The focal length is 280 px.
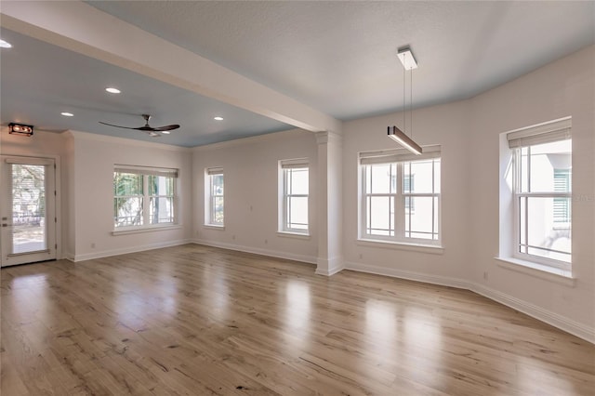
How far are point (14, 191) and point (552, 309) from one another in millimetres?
8990

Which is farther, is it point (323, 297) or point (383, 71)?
point (323, 297)

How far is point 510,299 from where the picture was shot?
3.49 m

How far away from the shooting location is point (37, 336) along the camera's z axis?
2779mm

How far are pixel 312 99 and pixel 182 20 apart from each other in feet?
7.05

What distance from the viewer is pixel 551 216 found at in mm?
3271

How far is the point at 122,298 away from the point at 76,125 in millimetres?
3786

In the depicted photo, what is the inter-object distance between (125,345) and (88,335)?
52cm

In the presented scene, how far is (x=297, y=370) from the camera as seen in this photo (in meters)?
2.25

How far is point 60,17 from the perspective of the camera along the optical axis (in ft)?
6.26

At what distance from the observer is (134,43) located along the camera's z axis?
7.53 ft

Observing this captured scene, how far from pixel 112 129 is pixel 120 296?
3.64 meters

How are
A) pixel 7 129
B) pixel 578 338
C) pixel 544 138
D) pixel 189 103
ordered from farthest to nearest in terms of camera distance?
pixel 7 129, pixel 189 103, pixel 544 138, pixel 578 338

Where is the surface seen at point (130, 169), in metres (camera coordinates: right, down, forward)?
(-4.16, -0.71, 6.91)

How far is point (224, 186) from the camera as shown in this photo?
7.39m

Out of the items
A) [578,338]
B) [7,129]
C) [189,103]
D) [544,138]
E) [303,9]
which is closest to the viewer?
[303,9]

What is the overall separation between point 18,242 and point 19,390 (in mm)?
5175

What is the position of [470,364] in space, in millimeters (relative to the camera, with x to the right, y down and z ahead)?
(1437, 1383, 2301)

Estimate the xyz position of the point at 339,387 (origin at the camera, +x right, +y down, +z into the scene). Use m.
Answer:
(0.31, 1.40, 2.05)

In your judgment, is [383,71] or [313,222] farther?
[313,222]

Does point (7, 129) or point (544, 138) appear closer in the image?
point (544, 138)

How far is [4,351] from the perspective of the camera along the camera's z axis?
8.24 feet

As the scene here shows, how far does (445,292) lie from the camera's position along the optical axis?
402 cm
